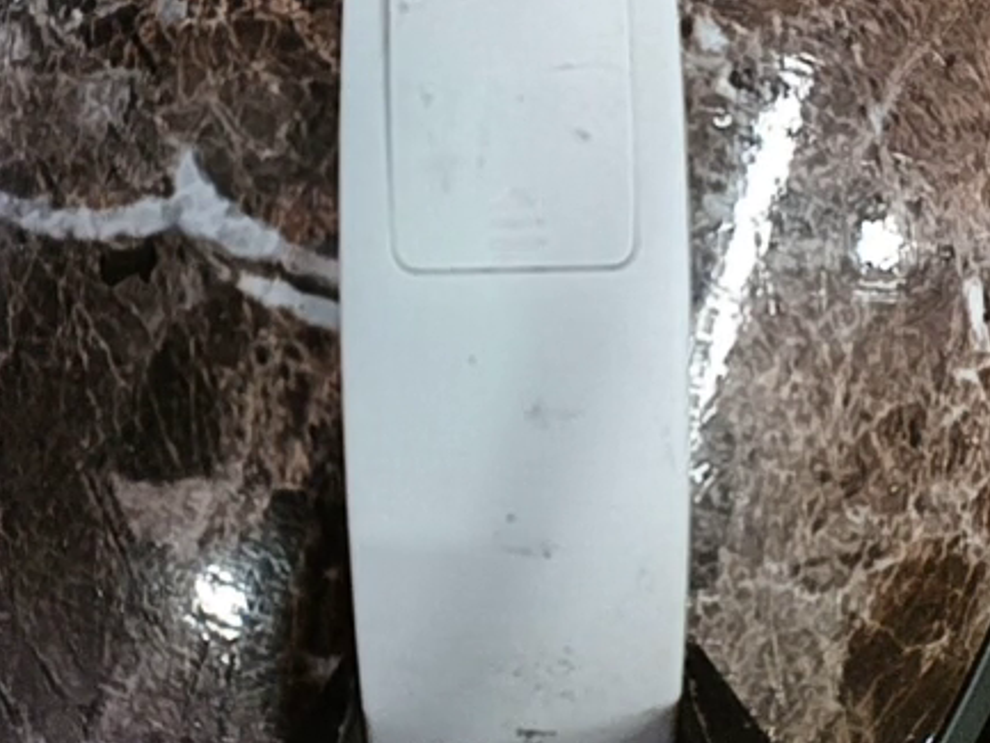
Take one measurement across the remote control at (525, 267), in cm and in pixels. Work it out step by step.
Real size ≈ 3.5 cm
Edges: (339, 267), (689, 267)
Size in the image = 689 - 339 = 350 px
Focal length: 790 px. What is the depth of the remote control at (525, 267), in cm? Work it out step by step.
Distance = focal length * real size / size in the image = 790 * 3.5 / 350 = 7.9 cm
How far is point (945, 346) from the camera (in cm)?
10.2
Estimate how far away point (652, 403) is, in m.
0.08
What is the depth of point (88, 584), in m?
0.09
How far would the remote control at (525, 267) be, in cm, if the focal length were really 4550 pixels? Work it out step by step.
Distance = focal length * real size / size in the image = 4550 * 3.5 / 350 = 45.5 cm
